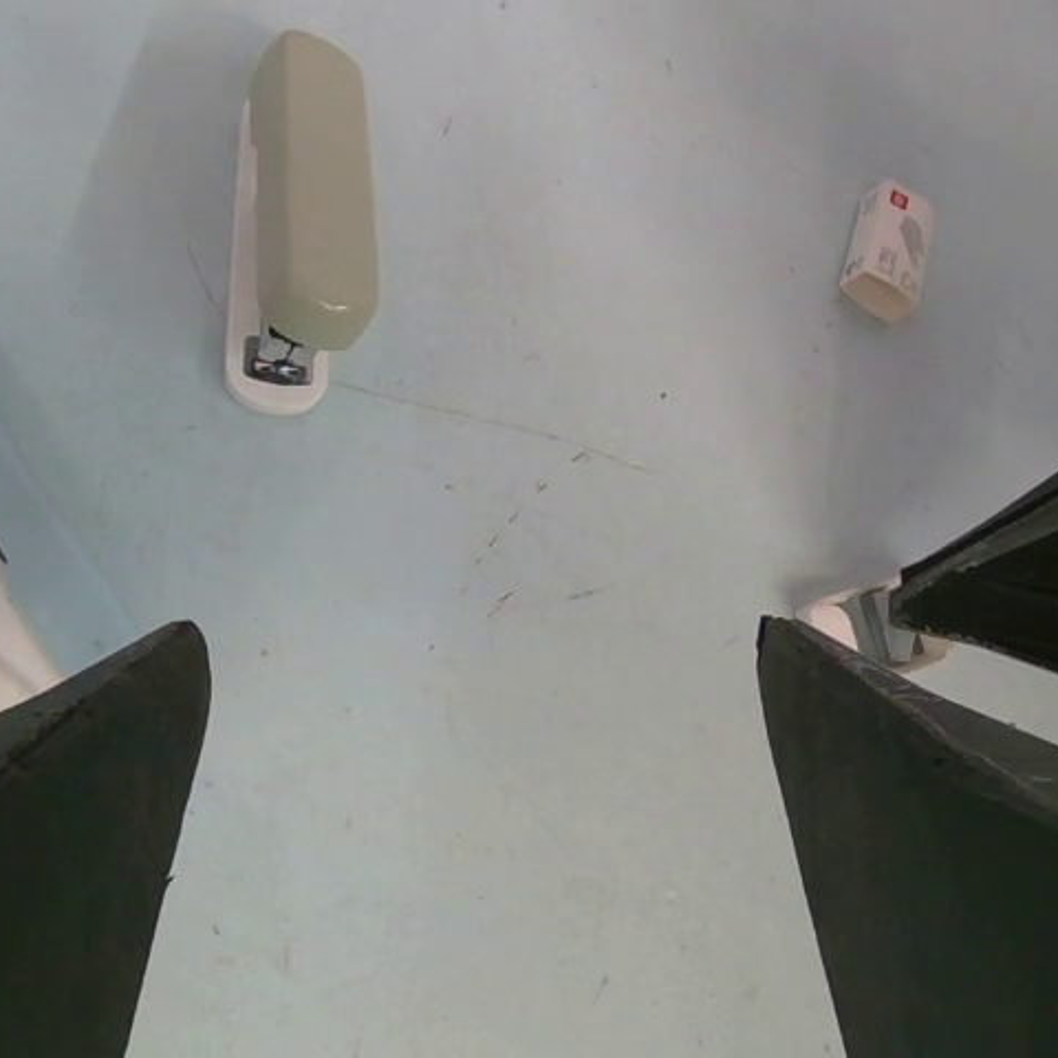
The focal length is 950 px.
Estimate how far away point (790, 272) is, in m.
0.39
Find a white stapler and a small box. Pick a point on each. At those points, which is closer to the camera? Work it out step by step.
White stapler: pixel (303, 274), depth ≈ 23.3 cm
Small box: pixel (887, 265), depth ≈ 38.9 cm
Depths: 23.3 < 38.9
Answer: white stapler
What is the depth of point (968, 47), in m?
0.49
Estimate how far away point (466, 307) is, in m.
0.32
